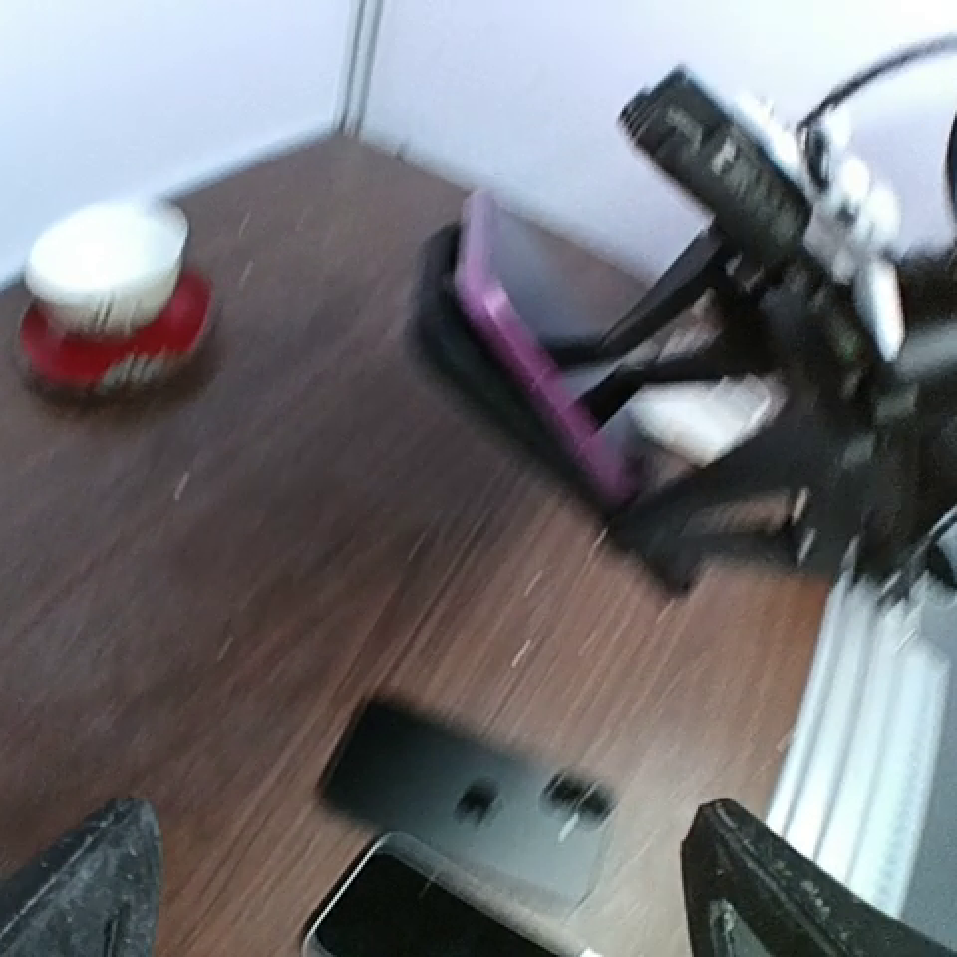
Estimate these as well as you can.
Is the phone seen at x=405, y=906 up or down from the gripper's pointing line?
Down
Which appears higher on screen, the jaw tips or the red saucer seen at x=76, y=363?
The red saucer seen at x=76, y=363
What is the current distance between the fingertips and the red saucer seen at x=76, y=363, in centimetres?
About 44.4 centimetres
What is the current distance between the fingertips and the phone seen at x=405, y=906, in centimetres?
About 23.3 centimetres
